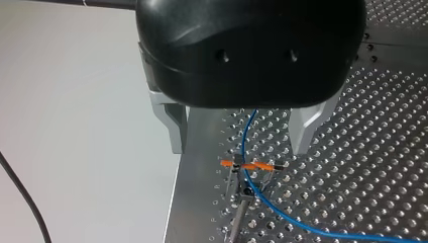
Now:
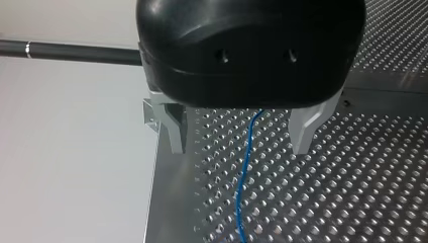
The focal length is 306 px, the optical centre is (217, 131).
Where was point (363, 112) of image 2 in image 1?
[389, 68]
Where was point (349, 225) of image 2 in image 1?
[351, 167]
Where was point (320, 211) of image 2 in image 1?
[327, 153]
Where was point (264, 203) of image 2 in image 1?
[279, 143]
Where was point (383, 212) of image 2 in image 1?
[385, 159]
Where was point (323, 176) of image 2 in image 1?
[336, 125]
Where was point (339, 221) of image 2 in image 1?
[343, 163]
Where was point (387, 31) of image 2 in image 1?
out of view
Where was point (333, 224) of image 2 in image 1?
[336, 165]
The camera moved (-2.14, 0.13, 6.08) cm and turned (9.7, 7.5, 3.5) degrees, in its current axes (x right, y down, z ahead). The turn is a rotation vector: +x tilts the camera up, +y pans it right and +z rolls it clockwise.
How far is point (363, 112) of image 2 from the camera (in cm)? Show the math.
In image 1: (389, 68)
Lens distortion: small
Without the rotation = (389, 68) rotated by (-9.7, -7.5, -3.5) degrees = (334, 115)
Shift in x = 334 - 363 = -29 px
Pixels from centre = 334 - 217 = 117 px
Depth = (focal length * move right - pixels from centre * move ahead) / shift = (306 * (-2.14) - 117 * 6.08) / (-29) = (-654.84 - 711.36) / (-29) = -1366.2 / (-29) = 47.1 cm
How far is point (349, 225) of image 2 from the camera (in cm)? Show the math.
In image 1: (351, 167)
Lens distortion: small
Without the rotation = (351, 167) rotated by (-9.7, -7.5, -3.5) degrees = (312, 211)
Shift in x = 312 - 349 = -37 px
Pixels from centre = 312 - 217 = 95 px
Depth = (focal length * move right - pixels from centre * move ahead) / shift = (306 * (-2.14) - 95 * 6.08) / (-37) = (-654.84 - 577.6) / (-37) = -1232.44 / (-37) = 33.3 cm
